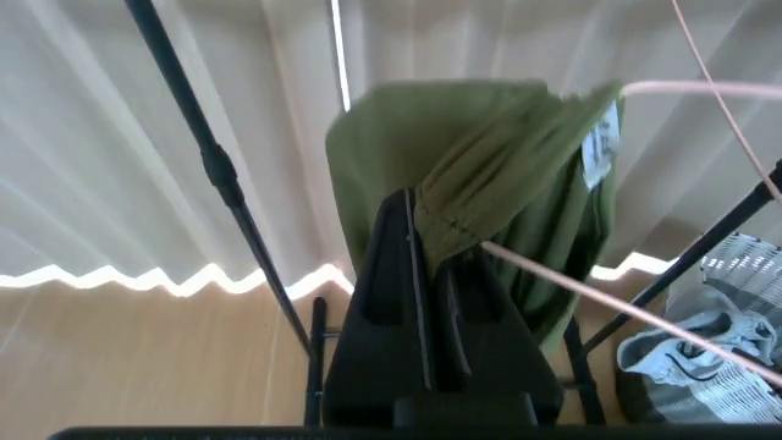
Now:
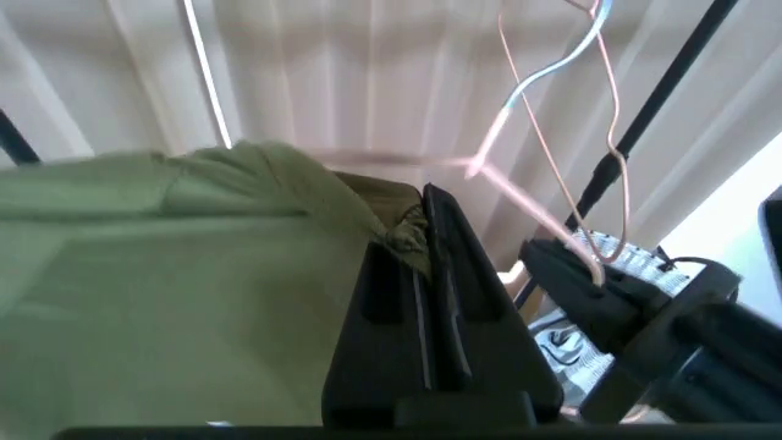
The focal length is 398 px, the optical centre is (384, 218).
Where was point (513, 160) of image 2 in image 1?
[641, 151]
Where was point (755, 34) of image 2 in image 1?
out of view
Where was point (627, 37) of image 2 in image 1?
out of view
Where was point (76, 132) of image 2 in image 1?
[216, 103]
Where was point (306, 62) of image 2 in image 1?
[435, 35]
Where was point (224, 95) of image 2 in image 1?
[350, 69]
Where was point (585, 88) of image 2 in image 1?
[754, 64]
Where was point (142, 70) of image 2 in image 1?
[279, 43]
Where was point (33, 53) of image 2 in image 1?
[191, 28]
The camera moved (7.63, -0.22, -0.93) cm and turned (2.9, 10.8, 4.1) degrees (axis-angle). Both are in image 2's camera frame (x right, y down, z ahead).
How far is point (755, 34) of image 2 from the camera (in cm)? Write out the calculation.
Same point in image 1: out of view, so can't triangulate
Estimated depth ≈ 85.8 cm
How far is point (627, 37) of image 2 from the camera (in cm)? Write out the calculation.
Same point in image 1: out of view, so can't triangulate
Estimated depth ≈ 79.5 cm
